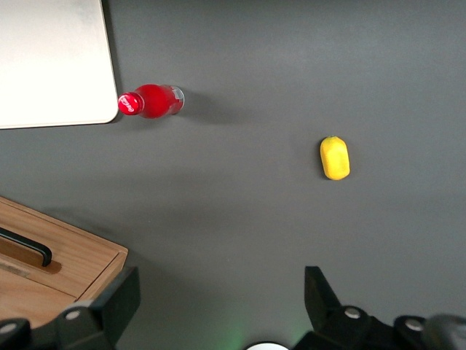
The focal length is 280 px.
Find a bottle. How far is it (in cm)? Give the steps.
Position in the image: (151, 100)
Endpoints: (151, 84), (151, 118)
Size in pixels = 118 - 84 = 34 px
Physical size ~ 5.1 cm
Depth = focal length * physical size / size in pixels = 280 * 5.1 / 34 = 42.0 cm
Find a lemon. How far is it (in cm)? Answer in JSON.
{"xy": [335, 157], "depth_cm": 49.0}
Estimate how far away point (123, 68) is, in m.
0.509
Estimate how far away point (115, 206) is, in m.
0.589
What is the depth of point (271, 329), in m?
0.660
